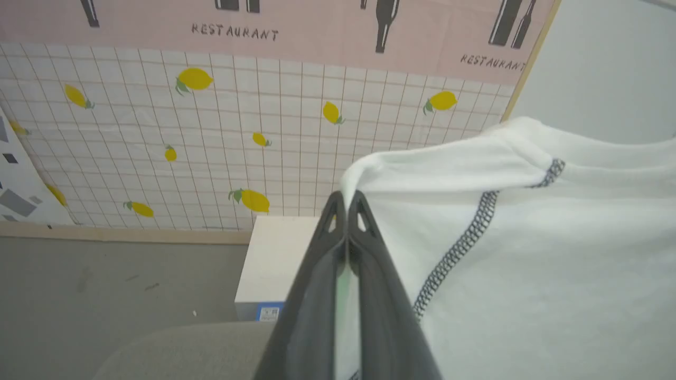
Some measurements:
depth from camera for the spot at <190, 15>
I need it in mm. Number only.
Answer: 504
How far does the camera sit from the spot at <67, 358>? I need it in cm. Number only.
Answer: 57.9
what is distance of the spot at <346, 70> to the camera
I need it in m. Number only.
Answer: 0.595
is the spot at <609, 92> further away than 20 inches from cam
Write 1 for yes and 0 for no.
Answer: 1
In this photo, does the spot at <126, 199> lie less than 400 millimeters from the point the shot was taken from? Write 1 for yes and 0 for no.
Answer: 0
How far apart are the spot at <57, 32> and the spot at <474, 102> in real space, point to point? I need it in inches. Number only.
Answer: 37.1
